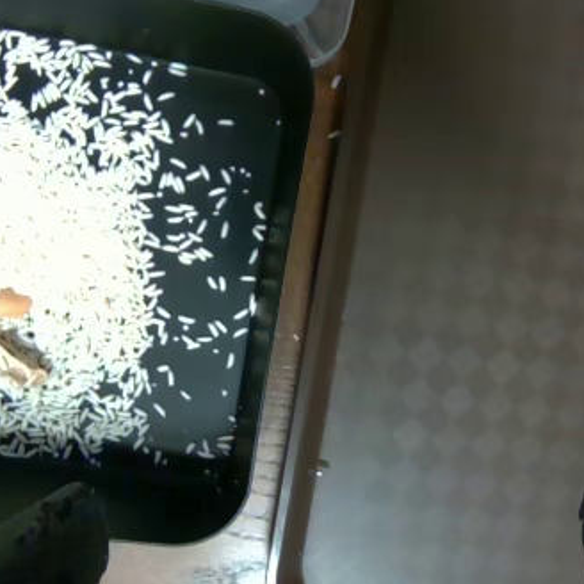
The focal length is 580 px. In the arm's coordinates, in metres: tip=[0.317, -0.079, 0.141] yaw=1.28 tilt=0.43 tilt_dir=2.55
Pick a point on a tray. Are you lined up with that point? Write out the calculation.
Tray: pixel (171, 490)
Where the gripper would land: (290, 372)
Gap right in the picture ≈ -0.048 m
Gap up in the picture ≈ -0.048 m
Picture right, in the arm's axes = (cos(yaw), sin(yaw)) = (cos(1.28), sin(1.28)) = (0.287, 0.958)
Picture up, in the arm's axes = (-sin(yaw), cos(yaw)) = (-0.958, 0.287)
Move = gap right × picture right + gap up × picture up = -0.048 × (0.287, 0.958) + (-0.048) × (-0.958, 0.287) = (0.032, -0.060) m
Target = tip + move = (0.317, -0.079) + (0.032, -0.060) = (0.349, -0.139) m
Distance to move = √(0.032² + (-0.060)²) = 0.068 m
Lined up (within 0.02 m)? 0.068 ≥ 0.02, so no
